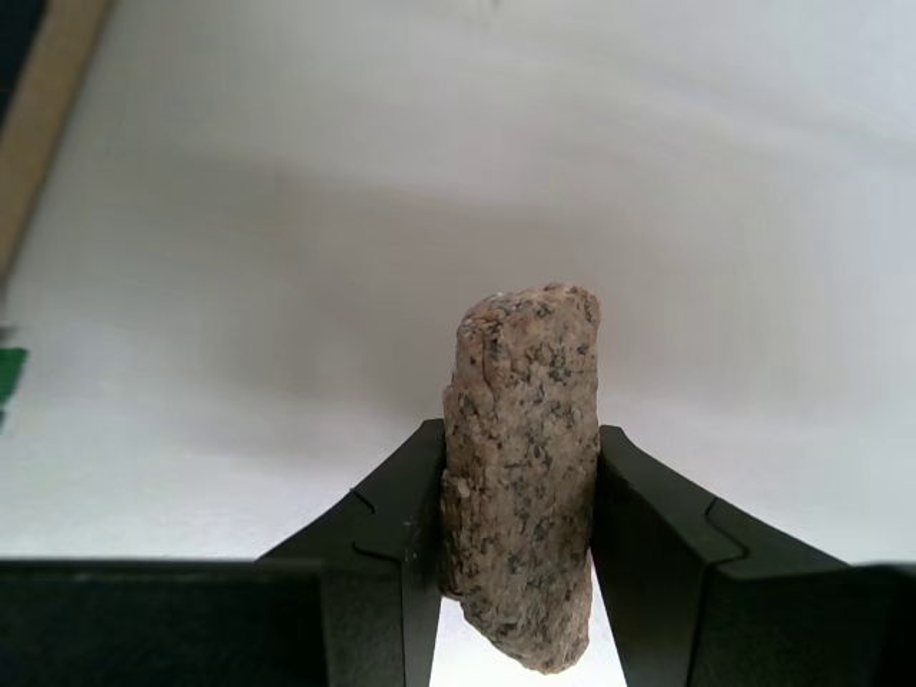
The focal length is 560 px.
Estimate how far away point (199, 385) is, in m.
0.14
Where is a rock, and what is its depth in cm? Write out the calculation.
Location: (520, 400)
Edge pixels: (515, 658), (525, 290)
Apparent size = sqrt((525 - 515)**2 + (658 - 290)**2) = 368 px
Real size ~ 5.9 cm
Distance from the camera = focal length * real size / apparent size = 560 * 5.9 / 368 = 9.0 cm
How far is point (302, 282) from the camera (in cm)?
14.4
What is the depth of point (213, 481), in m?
0.14
